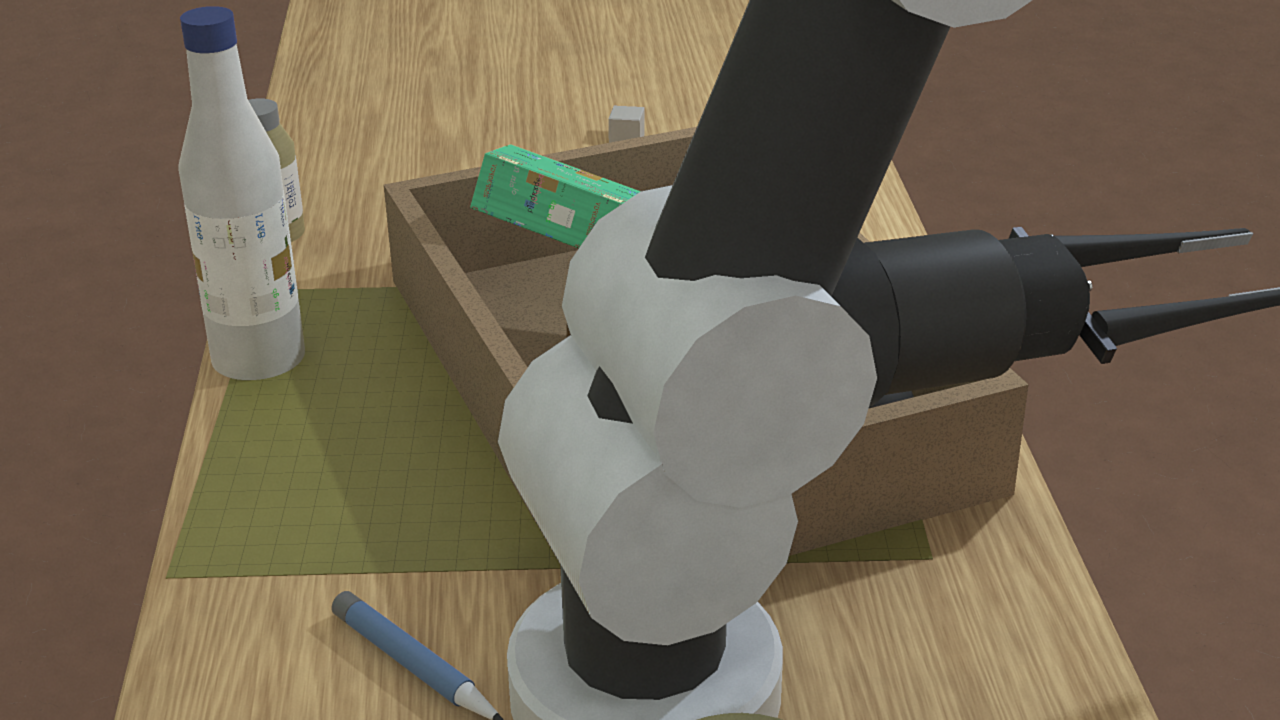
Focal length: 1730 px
Q: What's the depth to the marker at <411, 654>, in mm? Digits only.
A: 857
Q: Range to the spot at <792, 303>, in mm? Digits only.
A: 687
Q: Please compute the straight-line distance between the bottle at <236, 212> and the marker at <411, 654>. Answer in mm. Digits only.
A: 319
Q: Report the depth value at the cube at <626, 123>. Answer in mm. Digits only.
A: 1367
Q: Say how far the spot at <1151, 546> is from the cube at <626, 123>. Answer in mm. Digits only.
A: 1040
Q: Estimate the camera's range to the bottle at <236, 212>. Answer in mm. Digits only.
A: 1031
